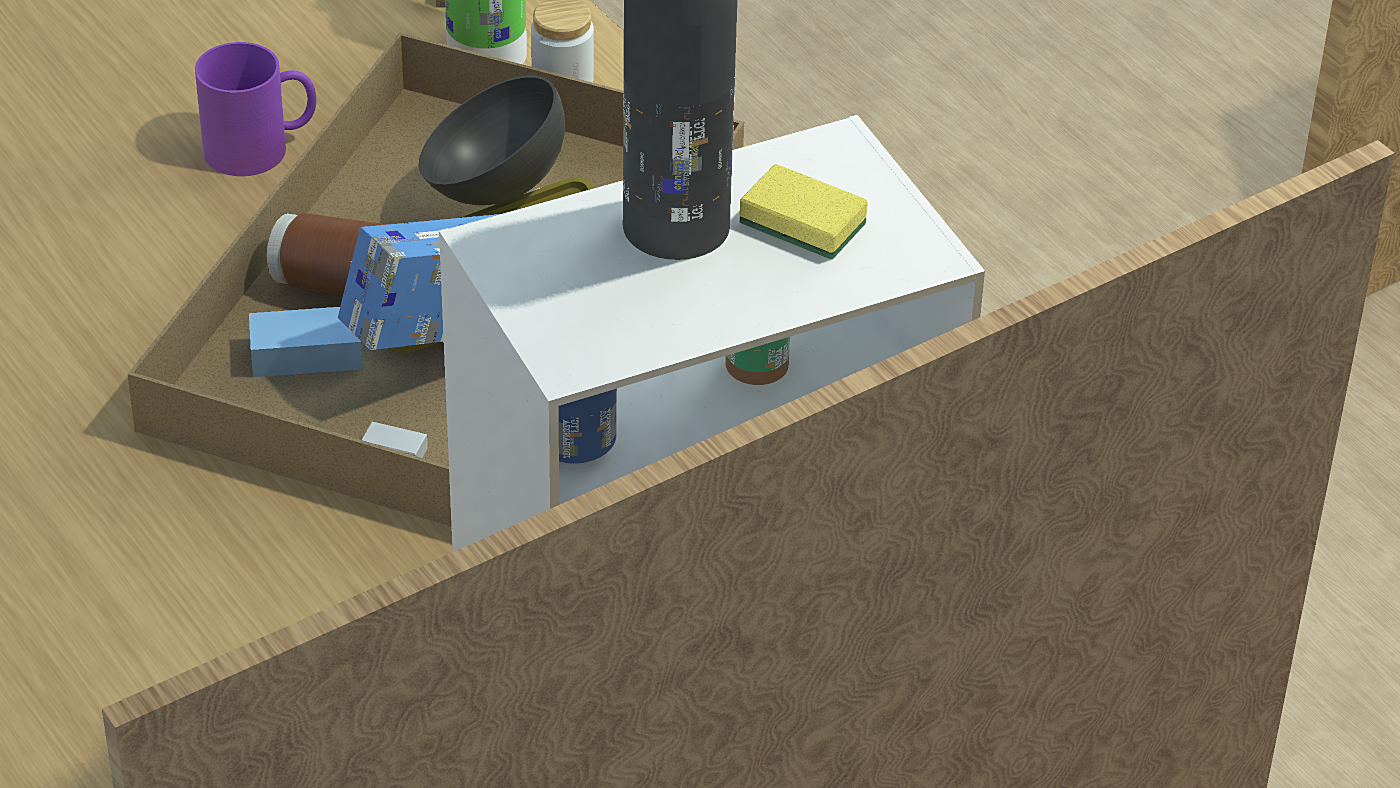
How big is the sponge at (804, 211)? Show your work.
Real span ≈ 9.5 cm
Edges: (750, 190), (857, 232)
Apparent span = √((857 - 750)² + (232 - 190)²) = 115 px
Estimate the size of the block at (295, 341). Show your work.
Real span ≈ 10.3 cm
Edges: (251, 345), (356, 337)
Apparent span = √((356 - 251)² + (345 - 337)²) = 105 px
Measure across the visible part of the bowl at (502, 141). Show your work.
Real span ≈ 15.4 cm
Edges: (435, 189), (560, 101)
Apparent span = √((560 - 435)² + (189 - 101)²) = 153 px
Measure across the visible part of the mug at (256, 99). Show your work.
Real span ≈ 13.6 cm
Edges: (251, 43), (264, 171)
Apparent span = √((264 - 251)² + (171 - 43)²) = 129 px
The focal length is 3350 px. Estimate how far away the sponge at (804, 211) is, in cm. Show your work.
Depth = focal length · real span / apparent span = 3350 · 9.5 / 115 = 276.7 cm
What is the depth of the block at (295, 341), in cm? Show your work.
Depth = focal length · real span / apparent span = 3350 · 10.3 / 105 = 328.6 cm
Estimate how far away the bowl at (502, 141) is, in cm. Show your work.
Depth = focal length · real span / apparent span = 3350 · 15.4 / 153 = 337.2 cm
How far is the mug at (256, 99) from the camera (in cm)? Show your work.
Depth = focal length · real span / apparent span = 3350 · 13.6 / 129 = 353.2 cm
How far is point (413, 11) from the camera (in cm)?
377.4
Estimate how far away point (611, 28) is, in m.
3.757
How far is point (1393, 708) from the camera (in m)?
3.992
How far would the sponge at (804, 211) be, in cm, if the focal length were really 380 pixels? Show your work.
Depth = focal length · real span / apparent span = 380 · 9.5 / 115 = 31.4 cm
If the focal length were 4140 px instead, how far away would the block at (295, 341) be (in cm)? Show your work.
Depth = focal length · real span / apparent span = 4140 · 10.3 / 105 = 406.1 cm
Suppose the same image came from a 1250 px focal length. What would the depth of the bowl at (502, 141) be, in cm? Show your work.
Depth = focal length · real span / apparent span = 1250 · 15.4 / 153 = 125.8 cm
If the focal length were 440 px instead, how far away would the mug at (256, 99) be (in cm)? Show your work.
Depth = focal length · real span / apparent span = 440 · 13.6 / 129 = 46.4 cm
